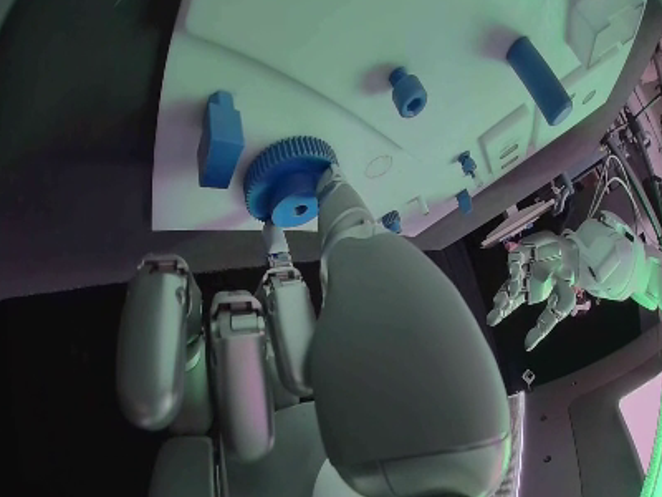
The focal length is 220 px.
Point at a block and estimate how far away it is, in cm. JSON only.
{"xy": [219, 139], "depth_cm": 6.4}
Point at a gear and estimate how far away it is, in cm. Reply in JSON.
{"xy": [290, 181], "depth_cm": 11.9}
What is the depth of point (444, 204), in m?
0.305
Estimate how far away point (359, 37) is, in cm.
6.1
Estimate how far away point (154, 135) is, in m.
0.078
